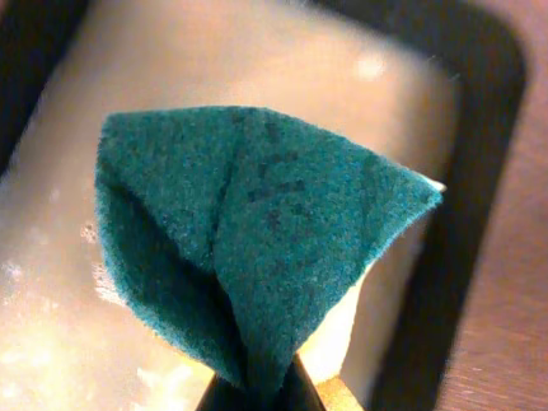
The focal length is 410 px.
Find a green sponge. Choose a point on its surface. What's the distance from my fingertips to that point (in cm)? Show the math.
Where the fingertips would meet: pixel (260, 376), depth ≈ 9.5 cm
Green sponge: pixel (254, 209), depth ≈ 9.2 cm
Ahead = object depth − fingertip depth = 9.2 − 9.5 = -0.3 cm
Right of the fingertips ≈ -0.1 cm
Down from the fingertips ≈ -3.8 cm
Total distance = √(ahead² + right² + down²) = √((-0.3)² + (-0.1)² + (-3.8)²) = 3.8 cm
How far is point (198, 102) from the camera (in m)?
0.184
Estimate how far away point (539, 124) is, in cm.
21.9
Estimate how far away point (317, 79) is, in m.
0.193
